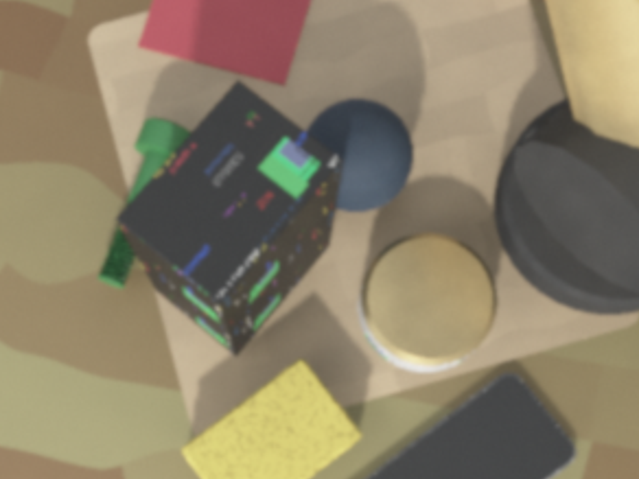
Could you estimate how far the can located at (427, 302) is from the camera? Measure in millimetres. Answer in JSON.
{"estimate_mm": 665}
Does the ball located at (366, 152) lie beyond 280 mm of the camera? Answer in JSON.
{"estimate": true}
Tell me how far into the scene the box located at (235, 217) sits, measured from the camera. Measure in millimetres. Answer in JSON.
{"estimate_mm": 532}
Point (298, 431) vs point (482, 73), which is nearer the lens? Answer in JSON.
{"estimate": "point (298, 431)"}
Which is closer: point (189, 456), point (327, 171)? Answer in JSON.
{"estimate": "point (327, 171)"}
How far into the scene is point (292, 368), counting from the camera? Measure in millimetres. Answer in JSON.
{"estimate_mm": 651}
